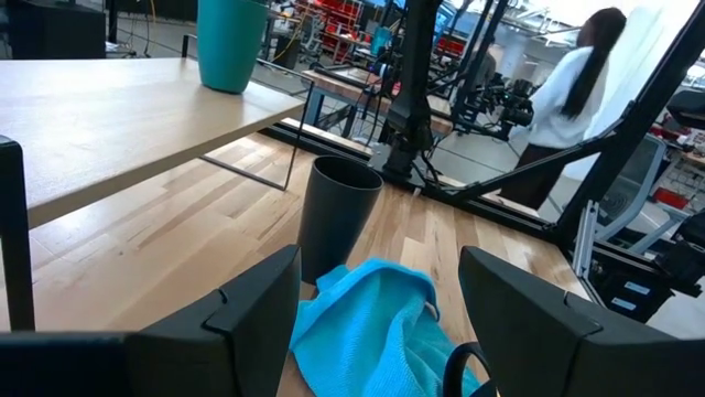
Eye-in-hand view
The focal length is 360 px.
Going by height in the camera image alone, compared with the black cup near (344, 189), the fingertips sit lower.
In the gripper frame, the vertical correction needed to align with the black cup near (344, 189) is 5 centimeters down.
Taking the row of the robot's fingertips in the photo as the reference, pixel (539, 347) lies below it.
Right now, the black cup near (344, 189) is 24 centimeters from the gripper tips.
